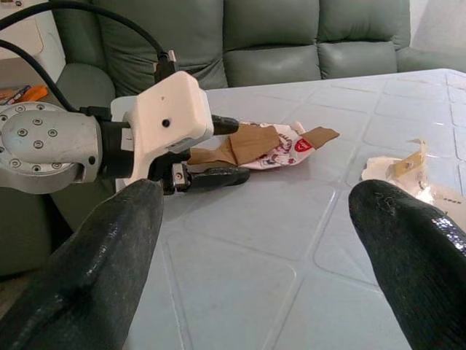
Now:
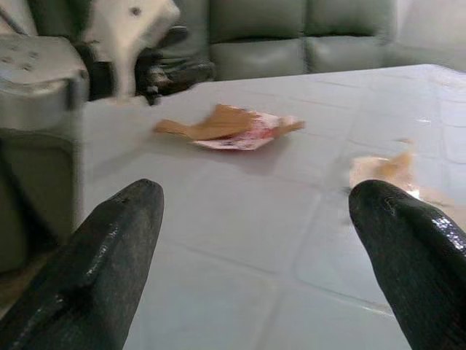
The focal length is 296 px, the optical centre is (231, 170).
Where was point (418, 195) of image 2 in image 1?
[428, 193]
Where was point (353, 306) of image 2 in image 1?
[368, 289]
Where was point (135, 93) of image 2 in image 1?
moved
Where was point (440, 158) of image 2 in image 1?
[453, 159]
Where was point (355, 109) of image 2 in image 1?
[369, 113]
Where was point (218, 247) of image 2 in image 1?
[243, 237]
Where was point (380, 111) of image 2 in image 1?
[394, 115]
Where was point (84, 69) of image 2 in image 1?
moved
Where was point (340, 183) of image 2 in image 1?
[355, 181]
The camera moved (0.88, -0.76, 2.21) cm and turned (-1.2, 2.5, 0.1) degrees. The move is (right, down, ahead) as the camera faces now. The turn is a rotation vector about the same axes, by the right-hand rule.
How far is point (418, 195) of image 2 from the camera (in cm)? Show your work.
Match in image 1: (428, 193)
Lens distortion: small
With the camera's turn undone = (428, 193) rotated by (1.2, -2.5, -0.1) degrees = (410, 186)
Parallax in y = 186 - 195 = -9 px, too small to triangulate
Estimated depth ≈ 27.4 cm
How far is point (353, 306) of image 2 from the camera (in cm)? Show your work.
Match in image 1: (368, 289)
Lens distortion: small
With the camera's turn undone = (368, 289) rotated by (1.2, -2.5, -0.1) degrees = (352, 279)
Parallax in y = 279 - 306 = -27 px
Pixels from centre = 279 - 170 = 109 px
Depth = (focal length * move down - pixels from centre * move ahead) / parallax = (296 * (-0.76) - 109 * 2.21) / (-27) = (-224.96 - 240.89) / (-27) = -465.85 / (-27) = 17.3 cm
